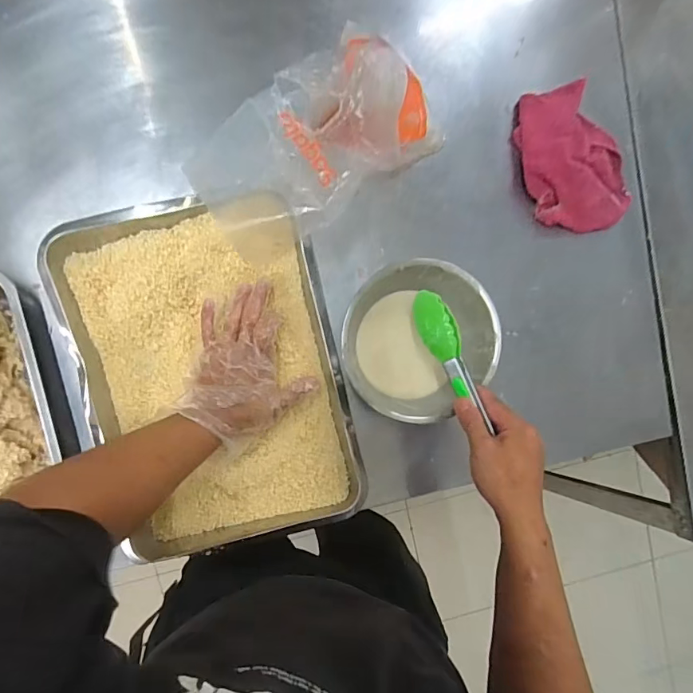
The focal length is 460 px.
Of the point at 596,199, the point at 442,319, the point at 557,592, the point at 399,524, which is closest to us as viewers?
the point at 557,592

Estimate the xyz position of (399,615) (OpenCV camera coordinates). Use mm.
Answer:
(45, 231, 366)

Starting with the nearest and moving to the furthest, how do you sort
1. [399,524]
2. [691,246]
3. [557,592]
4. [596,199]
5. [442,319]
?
[557,592], [442,319], [596,199], [691,246], [399,524]

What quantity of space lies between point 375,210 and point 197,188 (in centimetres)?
21.0

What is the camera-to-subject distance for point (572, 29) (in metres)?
0.65

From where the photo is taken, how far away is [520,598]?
0.39 metres

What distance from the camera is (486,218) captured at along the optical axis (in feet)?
2.04

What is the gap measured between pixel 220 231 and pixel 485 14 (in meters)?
0.41

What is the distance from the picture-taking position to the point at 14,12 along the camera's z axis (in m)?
0.54

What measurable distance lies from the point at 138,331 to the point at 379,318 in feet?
0.92

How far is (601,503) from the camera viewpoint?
32.17 inches

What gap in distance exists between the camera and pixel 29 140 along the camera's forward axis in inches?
21.46

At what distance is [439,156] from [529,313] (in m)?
0.22

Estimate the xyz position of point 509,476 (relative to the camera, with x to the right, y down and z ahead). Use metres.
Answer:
(0.148, 0.122, 0.420)

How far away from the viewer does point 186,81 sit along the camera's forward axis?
22.89 inches

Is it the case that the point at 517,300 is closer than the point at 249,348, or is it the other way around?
the point at 249,348

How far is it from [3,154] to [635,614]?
2125 millimetres

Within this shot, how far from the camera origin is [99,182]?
54.9 cm

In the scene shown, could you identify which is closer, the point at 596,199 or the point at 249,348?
the point at 249,348

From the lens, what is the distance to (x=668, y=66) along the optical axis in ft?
2.23

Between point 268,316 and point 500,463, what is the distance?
28.0 cm

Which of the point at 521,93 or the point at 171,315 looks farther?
the point at 521,93

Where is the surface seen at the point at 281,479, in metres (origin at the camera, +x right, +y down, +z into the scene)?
(-0.080, 0.162, 0.529)
